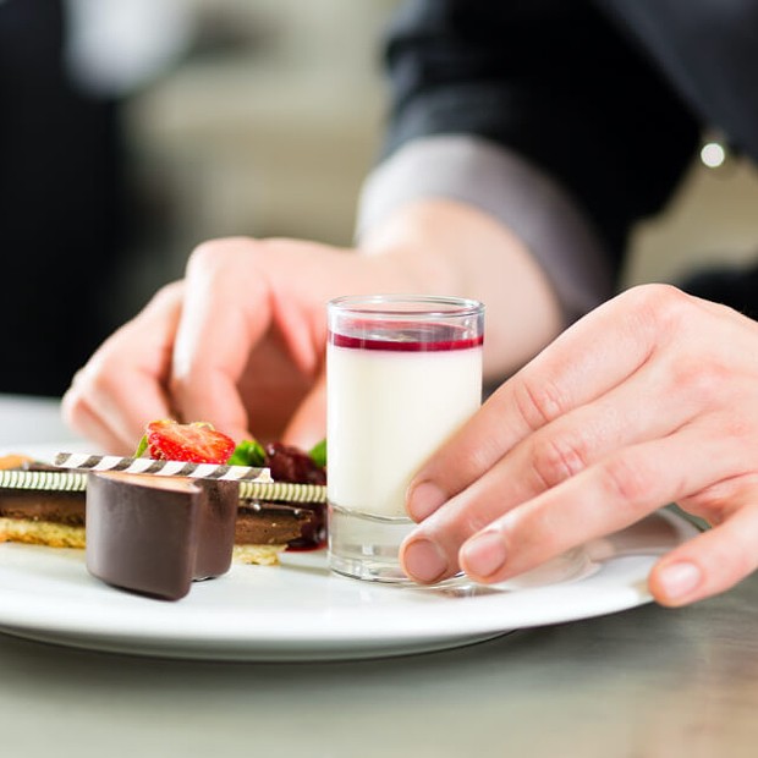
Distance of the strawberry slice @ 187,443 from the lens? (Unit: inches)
Estimated at 19.3 inches.

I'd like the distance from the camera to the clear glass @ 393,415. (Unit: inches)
I'd estimate 18.8 inches.

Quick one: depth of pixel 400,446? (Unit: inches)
I'd say 18.8 inches.

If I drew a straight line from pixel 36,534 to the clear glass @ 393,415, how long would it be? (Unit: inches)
Estimated: 4.2 inches.

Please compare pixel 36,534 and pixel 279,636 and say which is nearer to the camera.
It looks like pixel 279,636 is nearer.

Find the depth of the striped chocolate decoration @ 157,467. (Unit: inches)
Roughly 18.6 inches.

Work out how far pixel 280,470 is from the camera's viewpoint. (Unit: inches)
Roughly 21.2 inches.

